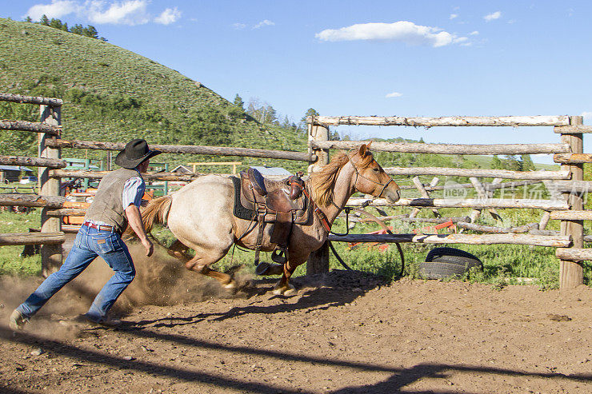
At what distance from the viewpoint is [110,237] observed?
15.1 feet

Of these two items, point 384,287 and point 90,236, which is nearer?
point 90,236

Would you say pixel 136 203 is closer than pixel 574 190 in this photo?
Yes

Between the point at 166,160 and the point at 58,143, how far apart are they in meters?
39.9

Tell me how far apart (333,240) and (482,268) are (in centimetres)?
236

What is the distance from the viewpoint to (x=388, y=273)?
7680 millimetres

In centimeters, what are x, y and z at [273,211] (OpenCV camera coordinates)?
(-27, 17, 581)

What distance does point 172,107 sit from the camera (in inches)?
2484

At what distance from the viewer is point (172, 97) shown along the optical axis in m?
68.2

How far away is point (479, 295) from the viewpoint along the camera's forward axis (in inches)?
260

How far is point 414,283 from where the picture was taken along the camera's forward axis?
7224mm

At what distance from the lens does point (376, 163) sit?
6.44 metres

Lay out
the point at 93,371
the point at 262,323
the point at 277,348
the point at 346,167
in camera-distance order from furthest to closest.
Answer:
1. the point at 346,167
2. the point at 262,323
3. the point at 277,348
4. the point at 93,371

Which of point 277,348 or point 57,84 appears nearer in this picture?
point 277,348

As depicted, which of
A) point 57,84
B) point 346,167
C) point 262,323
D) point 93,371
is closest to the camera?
point 93,371

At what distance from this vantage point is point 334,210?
633cm

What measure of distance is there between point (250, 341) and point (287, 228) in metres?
1.61

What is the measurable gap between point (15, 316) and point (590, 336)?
548 cm

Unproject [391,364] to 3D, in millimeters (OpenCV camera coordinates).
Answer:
(796, 1397, 4109)

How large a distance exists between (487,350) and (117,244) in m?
3.56

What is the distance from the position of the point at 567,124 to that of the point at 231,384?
565 cm

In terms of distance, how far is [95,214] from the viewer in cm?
462

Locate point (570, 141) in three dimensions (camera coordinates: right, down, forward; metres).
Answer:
(3.74, -0.75, 6.68)
